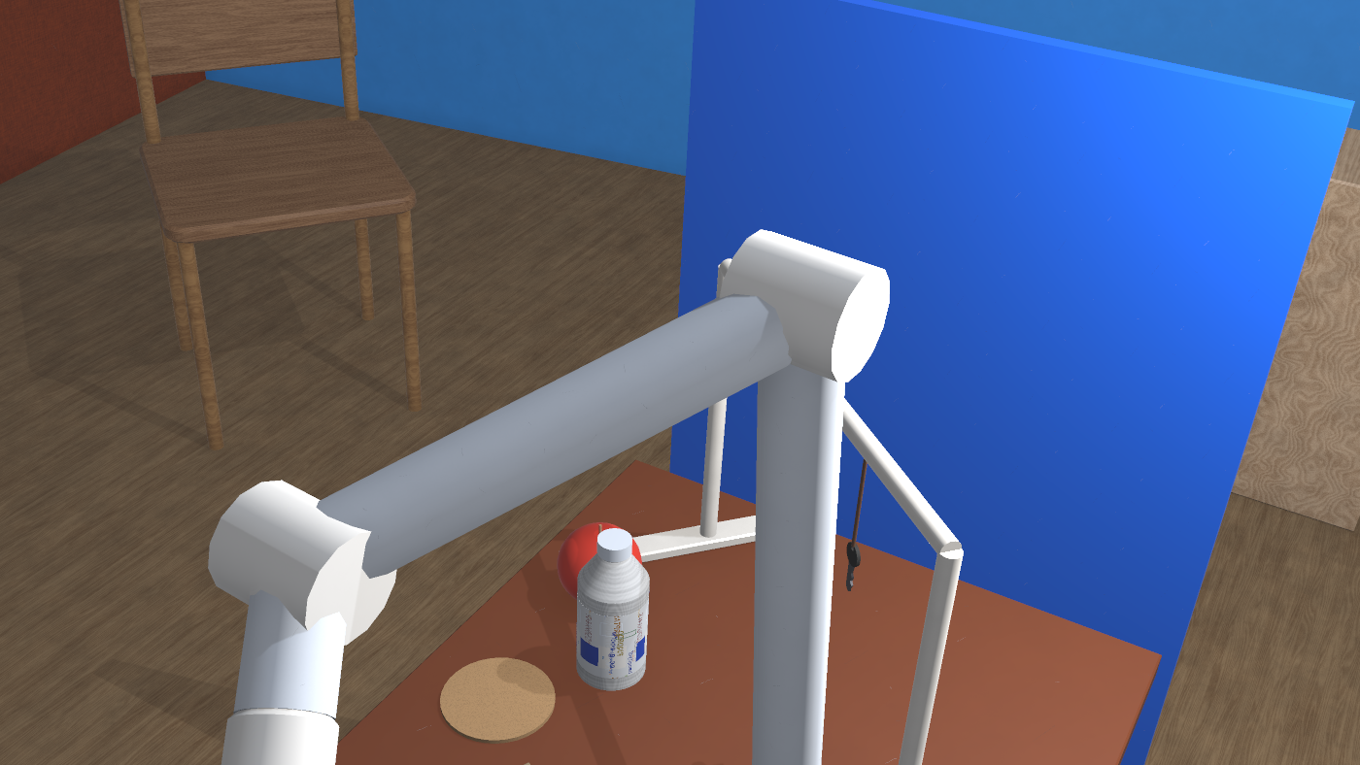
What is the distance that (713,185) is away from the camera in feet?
4.860

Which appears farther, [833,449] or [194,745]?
[194,745]

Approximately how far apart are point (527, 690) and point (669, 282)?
6.923 feet

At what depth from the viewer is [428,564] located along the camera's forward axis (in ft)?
7.949

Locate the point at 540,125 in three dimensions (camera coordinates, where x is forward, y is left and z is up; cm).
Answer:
(390.2, 38.1, 70.2)

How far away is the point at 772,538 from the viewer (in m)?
0.761

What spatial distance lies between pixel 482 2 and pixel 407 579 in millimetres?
1929

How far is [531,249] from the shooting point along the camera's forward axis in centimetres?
341.4

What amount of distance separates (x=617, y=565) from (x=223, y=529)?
600mm

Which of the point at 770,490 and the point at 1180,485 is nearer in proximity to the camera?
the point at 770,490

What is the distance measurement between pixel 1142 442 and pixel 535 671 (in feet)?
2.014

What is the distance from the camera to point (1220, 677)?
7.488 ft

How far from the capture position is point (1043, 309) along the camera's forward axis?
1.358 meters

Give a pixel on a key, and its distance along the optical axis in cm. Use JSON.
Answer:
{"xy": [853, 562], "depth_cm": 111.3}

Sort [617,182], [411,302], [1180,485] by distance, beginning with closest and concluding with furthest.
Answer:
[1180,485] < [411,302] < [617,182]

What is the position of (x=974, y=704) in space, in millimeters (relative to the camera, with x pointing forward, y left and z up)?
(1279, -264, -288)

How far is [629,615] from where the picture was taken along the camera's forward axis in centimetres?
122.9

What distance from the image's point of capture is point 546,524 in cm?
252.9
